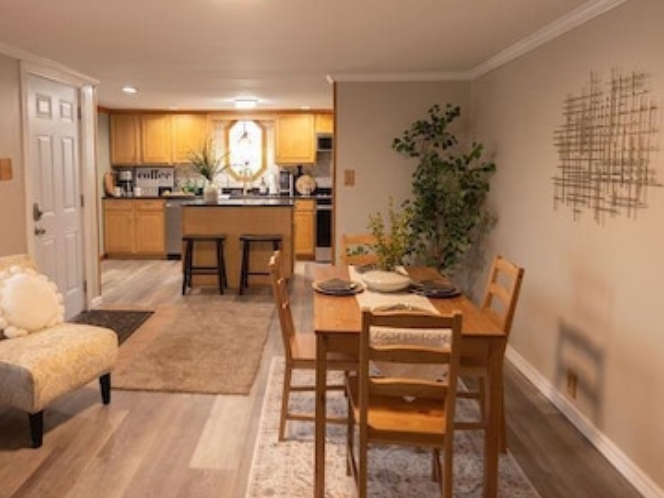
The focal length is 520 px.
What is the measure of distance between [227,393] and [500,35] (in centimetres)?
284

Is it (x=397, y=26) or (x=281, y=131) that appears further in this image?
(x=281, y=131)

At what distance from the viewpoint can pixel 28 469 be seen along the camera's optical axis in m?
2.41

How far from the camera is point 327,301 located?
253cm

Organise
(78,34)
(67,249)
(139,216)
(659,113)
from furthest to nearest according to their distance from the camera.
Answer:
(139,216) > (67,249) > (78,34) > (659,113)

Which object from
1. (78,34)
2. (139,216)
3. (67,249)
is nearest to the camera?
(78,34)

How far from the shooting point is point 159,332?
4.28 meters

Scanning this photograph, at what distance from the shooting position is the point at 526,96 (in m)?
3.48

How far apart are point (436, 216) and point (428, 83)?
4.02 feet

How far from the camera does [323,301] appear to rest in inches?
99.2

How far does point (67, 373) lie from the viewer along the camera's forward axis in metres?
2.63

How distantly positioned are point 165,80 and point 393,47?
2404 millimetres

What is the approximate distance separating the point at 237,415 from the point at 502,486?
140 cm

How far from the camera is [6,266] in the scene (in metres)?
2.89

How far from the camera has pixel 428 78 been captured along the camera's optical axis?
4594 millimetres

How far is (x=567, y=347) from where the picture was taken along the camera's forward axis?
308cm

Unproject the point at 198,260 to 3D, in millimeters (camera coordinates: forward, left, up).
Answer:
(5732, 1524, -121)

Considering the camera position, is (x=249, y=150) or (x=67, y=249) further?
(x=249, y=150)

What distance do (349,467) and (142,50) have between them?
2.96 metres

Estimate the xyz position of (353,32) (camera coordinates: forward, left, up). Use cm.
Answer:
(308, -12, 134)

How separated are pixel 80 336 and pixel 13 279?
49 centimetres

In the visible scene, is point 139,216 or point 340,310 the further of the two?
point 139,216

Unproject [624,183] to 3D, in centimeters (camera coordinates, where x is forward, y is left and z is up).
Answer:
(244, -132, 31)
